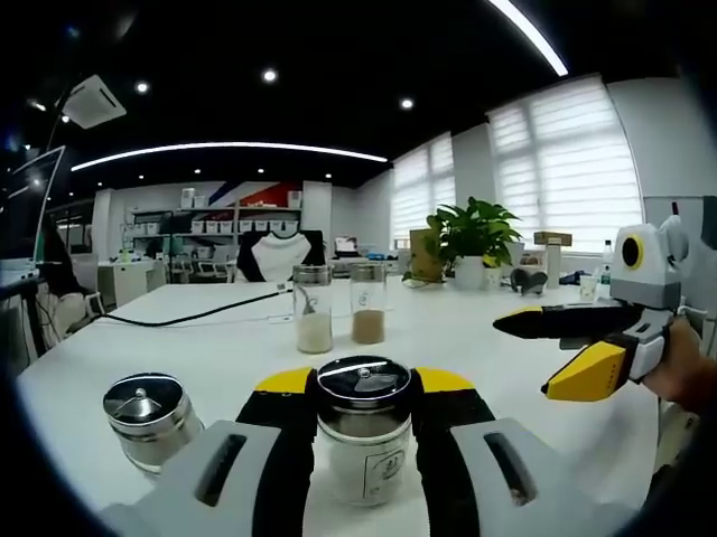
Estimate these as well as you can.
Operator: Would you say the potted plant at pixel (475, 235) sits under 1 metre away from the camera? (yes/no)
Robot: Yes
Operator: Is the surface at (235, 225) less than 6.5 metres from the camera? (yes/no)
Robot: Yes
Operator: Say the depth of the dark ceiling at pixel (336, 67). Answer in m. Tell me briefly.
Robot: Estimated at 1.94 metres.
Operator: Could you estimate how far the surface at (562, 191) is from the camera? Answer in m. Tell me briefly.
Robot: Estimated at 1.59 metres.
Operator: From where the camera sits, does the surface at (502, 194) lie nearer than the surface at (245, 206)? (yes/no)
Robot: Yes
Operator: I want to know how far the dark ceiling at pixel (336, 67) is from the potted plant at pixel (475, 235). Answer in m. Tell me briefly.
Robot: Roughly 2.51 metres in a straight line.
